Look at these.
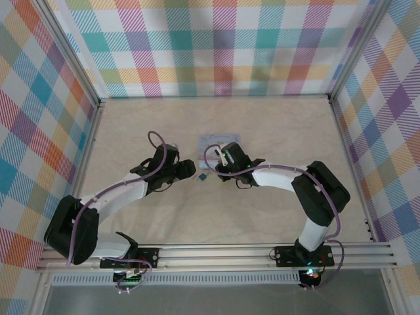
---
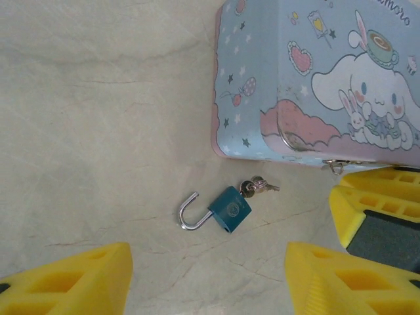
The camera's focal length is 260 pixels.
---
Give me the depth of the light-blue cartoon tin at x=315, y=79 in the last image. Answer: About 5.6 inches
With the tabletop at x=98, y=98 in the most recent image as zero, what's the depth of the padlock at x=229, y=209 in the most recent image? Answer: About 1.0 inches
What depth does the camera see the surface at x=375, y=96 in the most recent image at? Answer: About 6.6 inches
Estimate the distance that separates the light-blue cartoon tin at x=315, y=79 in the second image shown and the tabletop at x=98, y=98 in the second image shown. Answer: About 5.1 inches
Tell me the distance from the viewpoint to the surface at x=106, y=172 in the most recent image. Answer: About 6.2 inches
